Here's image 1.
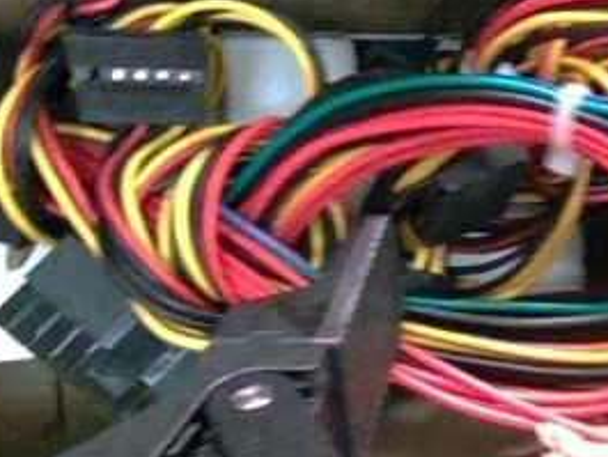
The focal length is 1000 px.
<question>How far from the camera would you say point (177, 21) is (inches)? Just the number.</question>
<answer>8.0</answer>
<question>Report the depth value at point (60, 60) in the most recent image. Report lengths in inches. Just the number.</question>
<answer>8.1</answer>
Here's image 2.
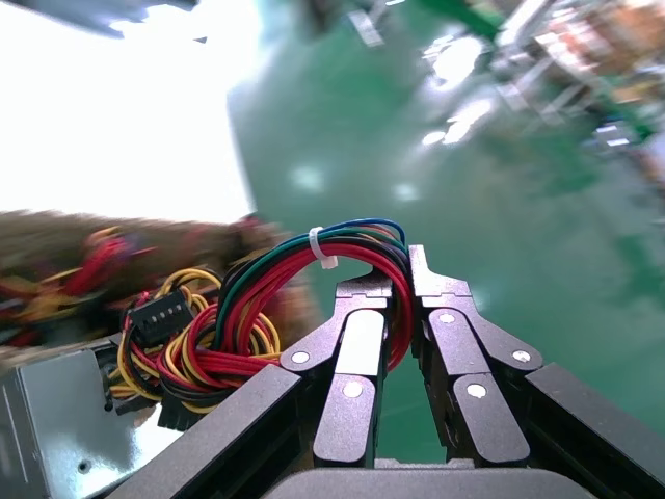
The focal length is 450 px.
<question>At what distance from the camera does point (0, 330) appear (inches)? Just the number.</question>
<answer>14.0</answer>
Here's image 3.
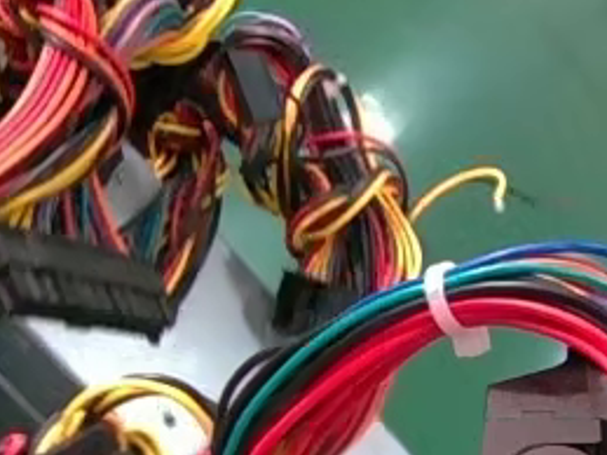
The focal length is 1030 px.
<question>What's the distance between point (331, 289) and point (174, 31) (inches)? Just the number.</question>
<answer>3.3</answer>
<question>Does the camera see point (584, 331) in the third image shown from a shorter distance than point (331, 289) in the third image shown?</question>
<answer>Yep.</answer>
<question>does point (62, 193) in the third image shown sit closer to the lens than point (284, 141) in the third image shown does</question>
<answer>Yep.</answer>
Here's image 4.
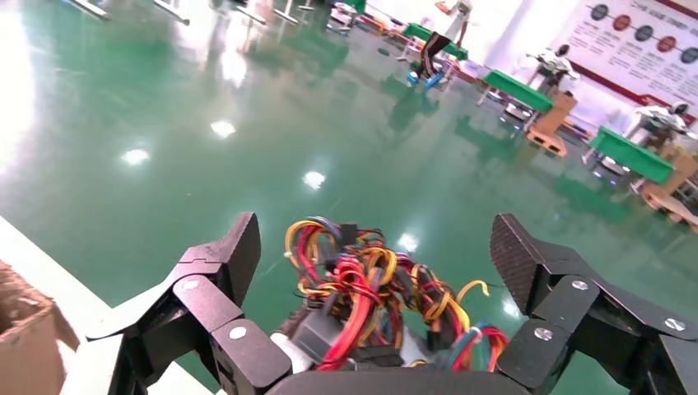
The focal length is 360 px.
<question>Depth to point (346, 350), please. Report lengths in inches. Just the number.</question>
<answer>10.2</answer>
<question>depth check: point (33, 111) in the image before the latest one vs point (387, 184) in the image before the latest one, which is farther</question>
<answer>point (387, 184) in the image before the latest one</answer>
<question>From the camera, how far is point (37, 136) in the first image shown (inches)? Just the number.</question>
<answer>8.2</answer>
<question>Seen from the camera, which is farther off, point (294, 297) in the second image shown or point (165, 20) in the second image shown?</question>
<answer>point (165, 20) in the second image shown</answer>
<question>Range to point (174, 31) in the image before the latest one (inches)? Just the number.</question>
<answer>10.8</answer>
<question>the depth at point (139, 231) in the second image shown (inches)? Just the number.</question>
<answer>15.0</answer>
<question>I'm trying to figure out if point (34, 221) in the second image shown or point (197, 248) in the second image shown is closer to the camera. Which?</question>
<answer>point (34, 221) in the second image shown</answer>
